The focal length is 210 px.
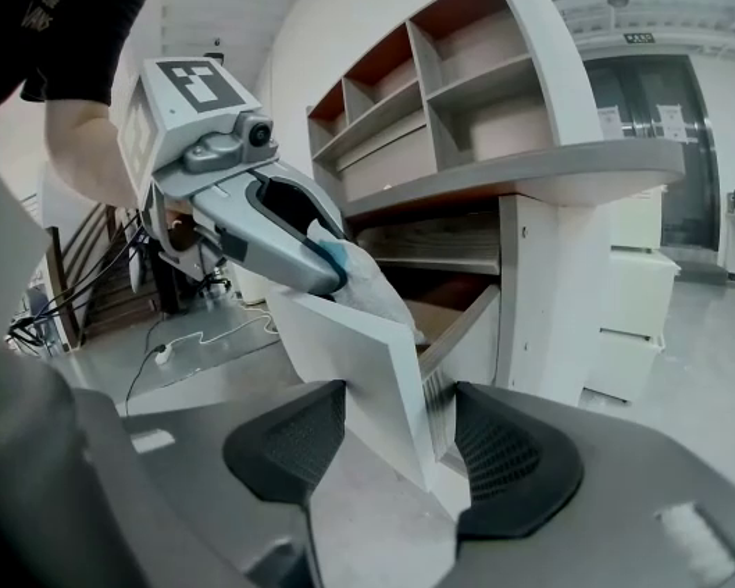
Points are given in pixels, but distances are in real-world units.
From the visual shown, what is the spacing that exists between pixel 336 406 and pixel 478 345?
0.09 m

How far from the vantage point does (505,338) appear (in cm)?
13.1

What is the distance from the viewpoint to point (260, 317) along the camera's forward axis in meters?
1.30

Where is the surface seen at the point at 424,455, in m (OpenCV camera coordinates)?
(0.026, 0.082, 0.089)

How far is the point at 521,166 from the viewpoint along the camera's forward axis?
0.206 feet

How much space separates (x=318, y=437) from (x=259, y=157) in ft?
0.59

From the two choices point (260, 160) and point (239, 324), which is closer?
point (260, 160)

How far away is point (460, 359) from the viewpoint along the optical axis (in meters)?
0.11

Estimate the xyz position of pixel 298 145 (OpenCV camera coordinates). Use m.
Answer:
(-0.473, -0.939, 1.159)

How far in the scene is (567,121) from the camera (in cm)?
19.3

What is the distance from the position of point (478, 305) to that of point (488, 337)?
0.02m

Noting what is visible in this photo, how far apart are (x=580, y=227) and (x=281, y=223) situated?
48.7 cm

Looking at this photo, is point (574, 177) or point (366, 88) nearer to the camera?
point (574, 177)

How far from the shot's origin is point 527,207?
0.369 ft

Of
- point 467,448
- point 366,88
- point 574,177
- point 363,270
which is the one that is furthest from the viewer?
point 366,88

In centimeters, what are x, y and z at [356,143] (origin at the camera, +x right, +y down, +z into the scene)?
(-5.8, -57.4, 70.3)

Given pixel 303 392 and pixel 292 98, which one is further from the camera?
pixel 292 98

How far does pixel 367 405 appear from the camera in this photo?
0.310 feet

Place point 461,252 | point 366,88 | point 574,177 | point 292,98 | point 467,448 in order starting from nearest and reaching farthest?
point 574,177 < point 467,448 < point 461,252 < point 366,88 < point 292,98

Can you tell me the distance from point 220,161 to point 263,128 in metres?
0.04

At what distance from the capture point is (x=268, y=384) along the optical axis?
66.3 centimetres

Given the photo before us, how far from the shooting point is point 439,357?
102mm

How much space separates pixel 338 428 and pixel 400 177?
716 mm
